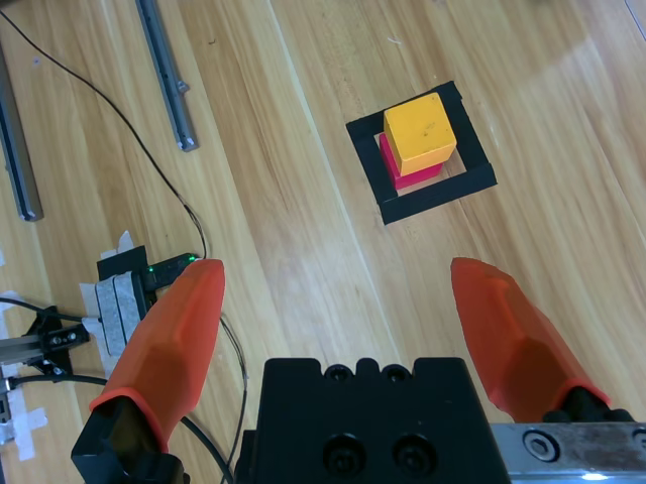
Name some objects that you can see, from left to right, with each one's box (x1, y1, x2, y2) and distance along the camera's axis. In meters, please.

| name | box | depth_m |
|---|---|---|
| metal rail | [0, 47, 42, 221] | 0.412 |
| black electronic device | [97, 246, 198, 319] | 0.373 |
| metal rail | [136, 0, 198, 152] | 0.387 |
| black square frame | [346, 82, 497, 225] | 0.341 |
| yellow cube | [385, 93, 456, 176] | 0.273 |

